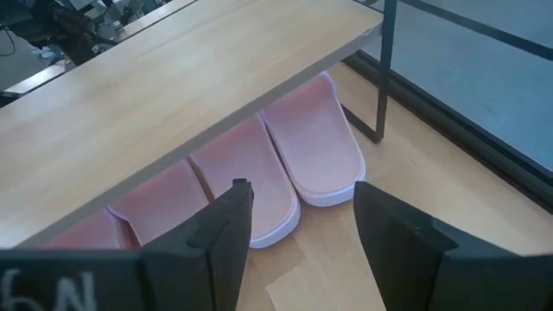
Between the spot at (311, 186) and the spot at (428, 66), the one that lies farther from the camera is the spot at (428, 66).
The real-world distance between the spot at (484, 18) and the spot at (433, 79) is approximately 22.4 in.
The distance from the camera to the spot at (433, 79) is 57.1 in.
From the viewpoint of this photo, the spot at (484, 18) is 62.9 in away.
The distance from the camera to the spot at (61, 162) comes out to 8.4 in.
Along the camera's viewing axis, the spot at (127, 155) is 7.8 in out.
